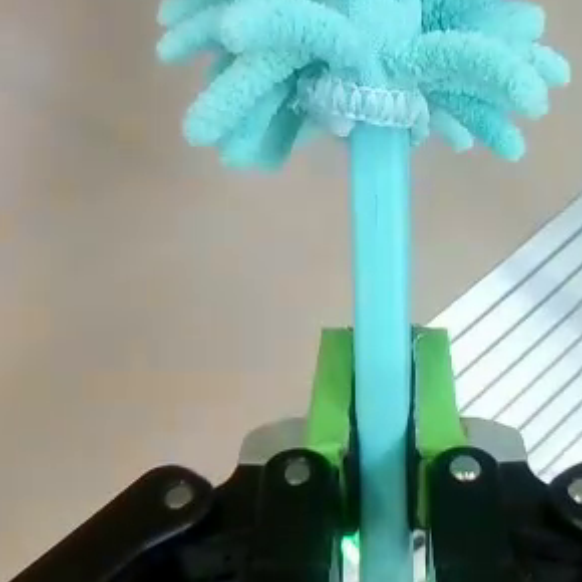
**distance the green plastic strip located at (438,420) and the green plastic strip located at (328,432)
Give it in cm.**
1.9

